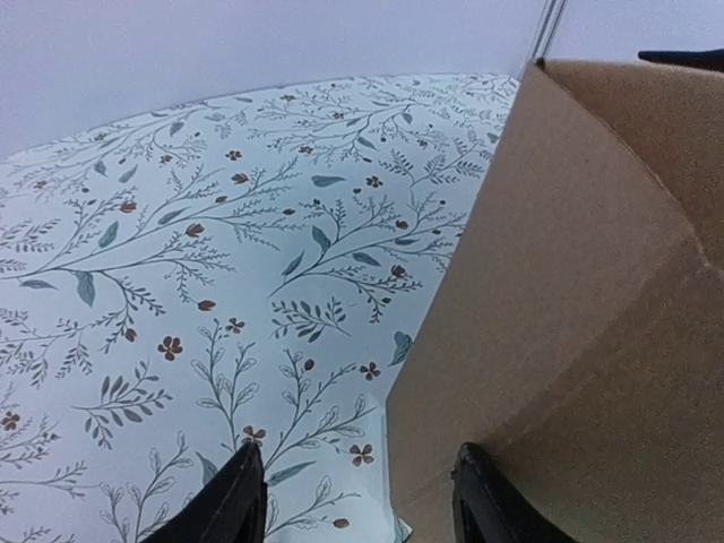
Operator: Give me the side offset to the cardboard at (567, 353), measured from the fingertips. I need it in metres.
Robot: 0.040 m to the right
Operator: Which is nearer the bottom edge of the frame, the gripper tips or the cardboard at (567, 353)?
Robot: the gripper tips
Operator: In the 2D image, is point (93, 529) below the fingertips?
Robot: yes
